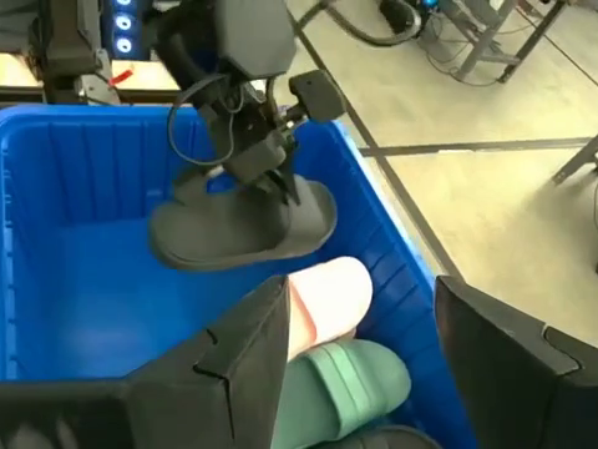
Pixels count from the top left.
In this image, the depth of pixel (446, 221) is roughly 2.20 m.
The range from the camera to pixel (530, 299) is 2.02 m.
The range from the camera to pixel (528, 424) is 0.07 m.
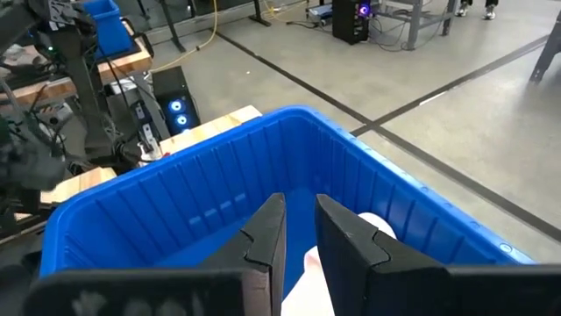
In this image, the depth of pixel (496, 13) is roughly 3.58 m.
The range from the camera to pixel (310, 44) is 3.66 m.
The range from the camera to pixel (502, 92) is 2.32 m.
